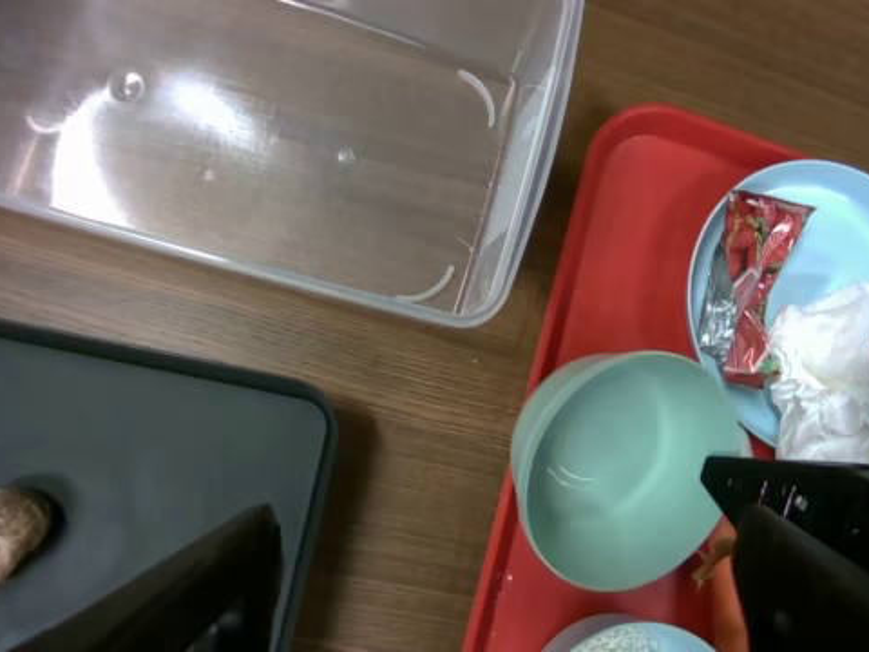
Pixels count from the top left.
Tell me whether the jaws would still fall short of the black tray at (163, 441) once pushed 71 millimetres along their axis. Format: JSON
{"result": true}
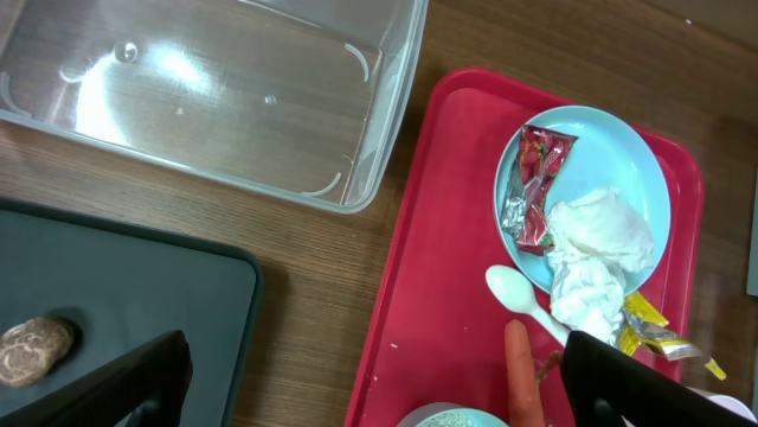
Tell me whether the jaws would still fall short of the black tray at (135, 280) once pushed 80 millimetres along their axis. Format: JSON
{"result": true}
